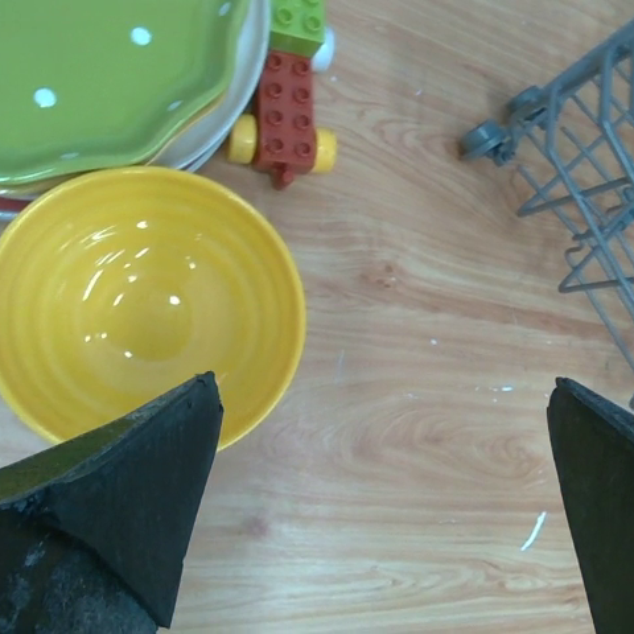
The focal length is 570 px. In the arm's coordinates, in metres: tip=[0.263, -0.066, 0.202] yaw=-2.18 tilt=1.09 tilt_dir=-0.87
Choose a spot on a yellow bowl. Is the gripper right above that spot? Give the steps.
Yellow bowl: pixel (139, 297)
Going straight down, the gripper lands at: (266, 391)
Gap right in the image ≈ -0.054 m
Gap up in the image ≈ 0.040 m
Image right, in the arm's axes = (cos(yaw), sin(yaw)) = (cos(-2.18), sin(-2.18)) = (-0.572, -0.820)
Image up, in the arm's axes = (-sin(yaw), cos(yaw)) = (0.820, -0.572)
Move = gap right × image right + gap up × image up = -0.054 × (-0.572, -0.820) + 0.040 × (0.820, -0.572) = (0.064, 0.021) m
Target = tip + move = (0.263, -0.066) + (0.064, 0.021) = (0.327, -0.045) m
Length of the move = √(0.064² + 0.021²) = 0.067 m
Lined up (within 0.02 m)? 0.067 ≥ 0.02, so no
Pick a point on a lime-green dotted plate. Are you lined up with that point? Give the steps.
Lime-green dotted plate: pixel (19, 79)
Going straight down, the gripper lands at: (266, 391)
Gap right in the image ≈ -0.105 m
Gap up in the image ≈ 0.123 m
Image right, in the arm's axes = (cos(yaw), sin(yaw)) = (cos(-2.18), sin(-2.18)) = (-0.572, -0.820)
Image up, in the arm's axes = (-sin(yaw), cos(yaw)) = (0.820, -0.572)
Move = gap right × image right + gap up × image up = -0.105 × (-0.572, -0.820) + 0.123 × (0.820, -0.572) = (0.161, 0.016) m
Target = tip + move = (0.263, -0.066) + (0.161, 0.016) = (0.424, -0.050) m
Length of the move = √(0.161² + 0.016²) = 0.162 m
Lined up (within 0.02 m)? 0.162 ≥ 0.02, so no
